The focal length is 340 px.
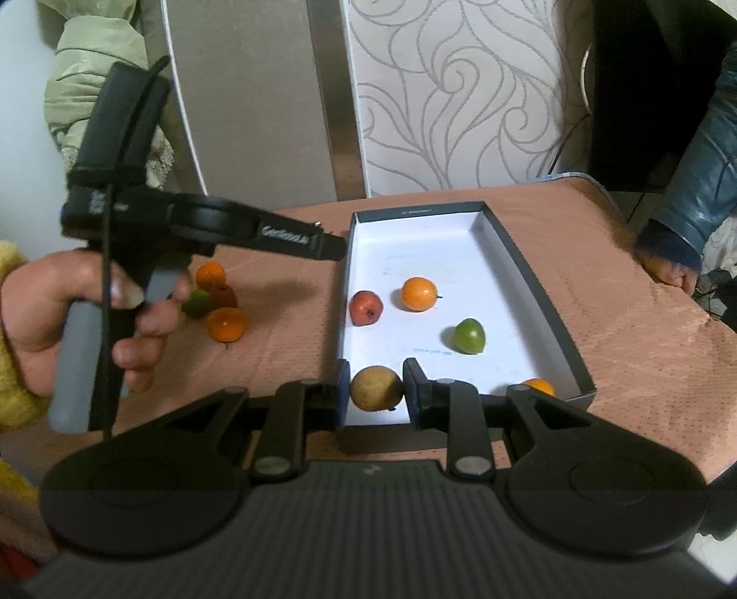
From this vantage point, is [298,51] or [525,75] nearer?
[298,51]

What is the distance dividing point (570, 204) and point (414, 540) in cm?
58.9

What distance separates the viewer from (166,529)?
3.5 centimetres

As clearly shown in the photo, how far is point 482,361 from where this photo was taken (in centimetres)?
27.0

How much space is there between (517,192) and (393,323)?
382 mm

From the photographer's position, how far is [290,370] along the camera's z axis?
286mm

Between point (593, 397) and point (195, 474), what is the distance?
0.22m

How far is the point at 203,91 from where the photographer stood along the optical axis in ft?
1.69

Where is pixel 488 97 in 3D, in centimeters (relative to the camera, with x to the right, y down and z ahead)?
(22.1, -36.7, 57.1)

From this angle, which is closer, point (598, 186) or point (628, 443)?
point (628, 443)

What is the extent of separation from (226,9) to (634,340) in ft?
2.53

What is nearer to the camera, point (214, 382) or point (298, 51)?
point (214, 382)

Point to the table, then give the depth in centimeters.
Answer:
(622, 332), 26.6 centimeters

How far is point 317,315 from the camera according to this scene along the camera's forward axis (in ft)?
1.12

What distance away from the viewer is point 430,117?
603 millimetres

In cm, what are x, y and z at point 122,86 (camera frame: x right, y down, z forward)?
(-10.6, -8.4, 9.5)

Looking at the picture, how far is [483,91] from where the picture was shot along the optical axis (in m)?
0.56

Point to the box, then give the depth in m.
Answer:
(544, 295), 0.267 m

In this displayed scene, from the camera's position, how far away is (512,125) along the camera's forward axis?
23.63 inches
